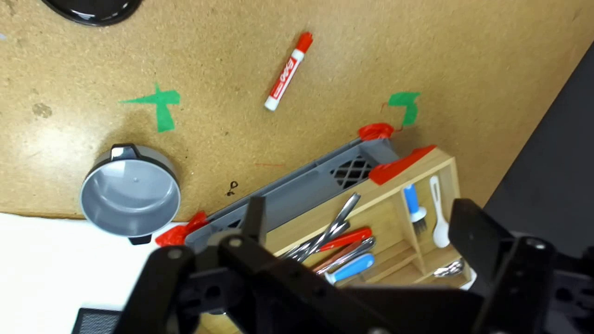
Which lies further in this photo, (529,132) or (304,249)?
(529,132)

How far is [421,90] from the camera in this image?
1.969ft

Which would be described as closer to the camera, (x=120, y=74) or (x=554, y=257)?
(x=554, y=257)

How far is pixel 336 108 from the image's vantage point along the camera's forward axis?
56.3 cm

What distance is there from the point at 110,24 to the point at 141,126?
0.13 meters

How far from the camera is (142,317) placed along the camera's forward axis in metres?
0.08

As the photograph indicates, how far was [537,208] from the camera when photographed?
0.73 metres

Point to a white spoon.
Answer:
(440, 218)

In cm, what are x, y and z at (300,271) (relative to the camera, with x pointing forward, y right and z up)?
(9.3, 0.1, -2.8)

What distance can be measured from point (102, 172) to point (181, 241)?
161 millimetres

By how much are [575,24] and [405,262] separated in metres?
0.56

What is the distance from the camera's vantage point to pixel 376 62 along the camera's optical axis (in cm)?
54.6

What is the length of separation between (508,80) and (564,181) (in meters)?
0.24

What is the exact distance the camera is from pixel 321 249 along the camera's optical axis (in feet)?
1.64

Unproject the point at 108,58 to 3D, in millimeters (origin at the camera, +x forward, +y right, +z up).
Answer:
(424, -233, 137)

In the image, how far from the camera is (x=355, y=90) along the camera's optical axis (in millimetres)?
558

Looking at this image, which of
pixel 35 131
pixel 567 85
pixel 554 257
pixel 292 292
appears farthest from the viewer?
pixel 567 85

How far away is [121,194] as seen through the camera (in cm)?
50.7
